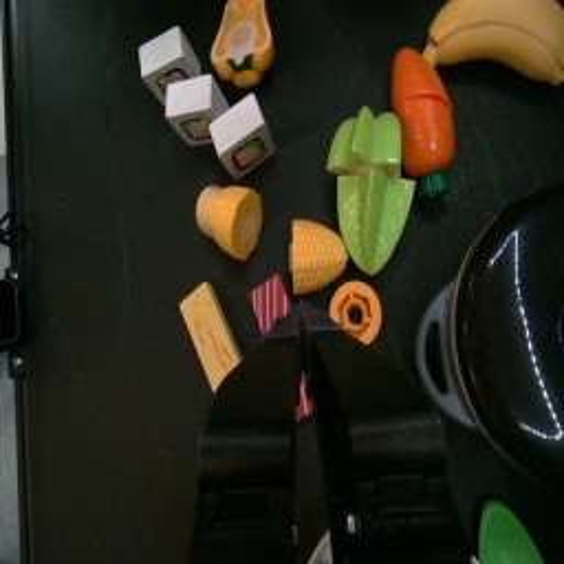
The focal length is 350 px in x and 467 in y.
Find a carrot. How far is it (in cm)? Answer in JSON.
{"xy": [419, 106], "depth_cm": 22.0}
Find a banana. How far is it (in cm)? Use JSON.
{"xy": [496, 31], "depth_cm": 22.0}
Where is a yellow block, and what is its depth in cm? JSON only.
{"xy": [212, 335], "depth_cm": 25.4}
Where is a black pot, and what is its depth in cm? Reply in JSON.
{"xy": [512, 309], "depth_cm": 15.5}
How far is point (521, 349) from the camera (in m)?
0.153
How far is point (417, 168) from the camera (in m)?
0.224
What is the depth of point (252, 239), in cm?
25.8
